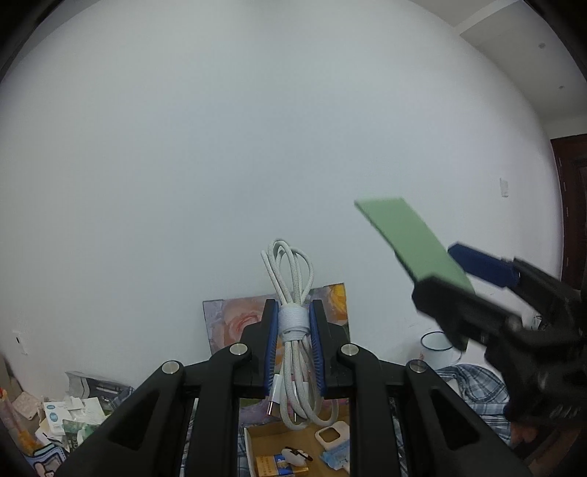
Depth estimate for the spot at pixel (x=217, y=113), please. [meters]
around 0.413 m

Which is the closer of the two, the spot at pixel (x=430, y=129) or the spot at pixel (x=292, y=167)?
the spot at pixel (x=292, y=167)

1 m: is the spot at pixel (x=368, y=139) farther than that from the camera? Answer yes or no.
no

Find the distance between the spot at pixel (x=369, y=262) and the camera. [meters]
around 0.511 m

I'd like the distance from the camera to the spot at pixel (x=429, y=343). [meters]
around 0.496 m

